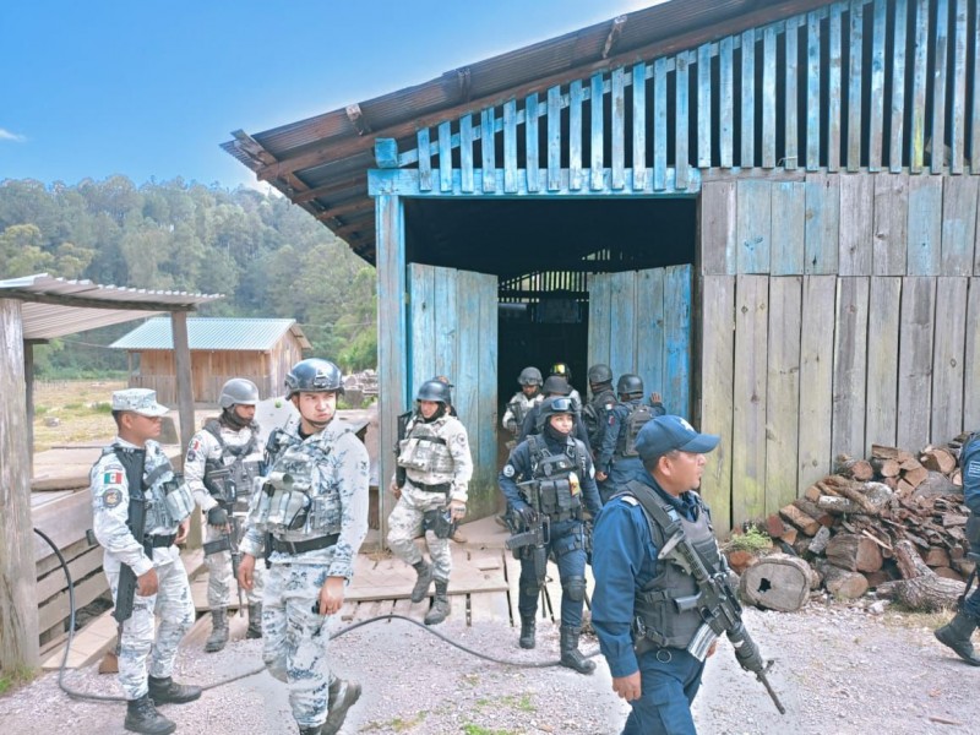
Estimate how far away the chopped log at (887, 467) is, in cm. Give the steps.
Endpoints: (873, 468), (900, 468)
True size ≈ 26.9 cm
Apparent size = 900 - 873 = 27 px
Focal length ≈ 610 px
Depth = focal length · true size / apparent size = 610 · 26.9 / 27 = 607.7 cm
